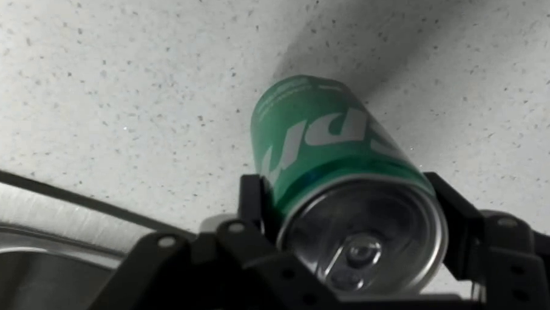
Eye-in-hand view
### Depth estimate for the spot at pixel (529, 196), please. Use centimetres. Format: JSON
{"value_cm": 33.1}

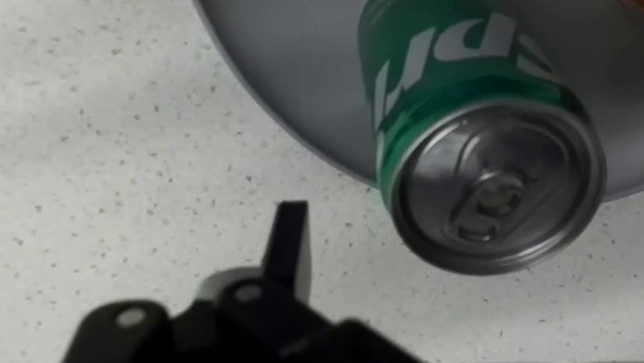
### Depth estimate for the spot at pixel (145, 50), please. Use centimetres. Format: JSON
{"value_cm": 25.1}

